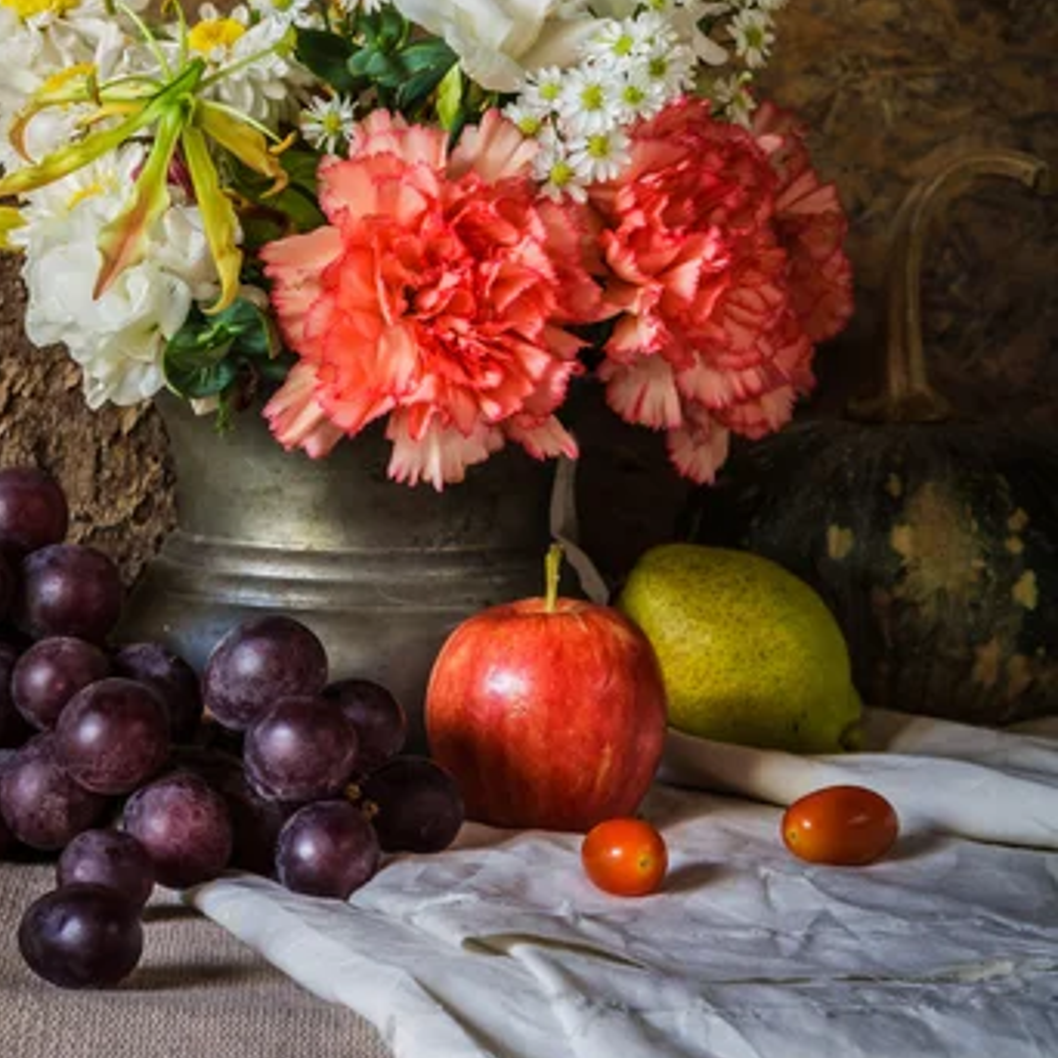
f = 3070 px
The red apple at (x=549, y=713) is approximately 72 millimeters in width.
The physical width of the pink carnation at (x=431, y=301) comes out to 97 millimeters.
From the pink carnation at (x=431, y=301) to the floral bouquet at (x=406, y=134) it is 54 millimeters.
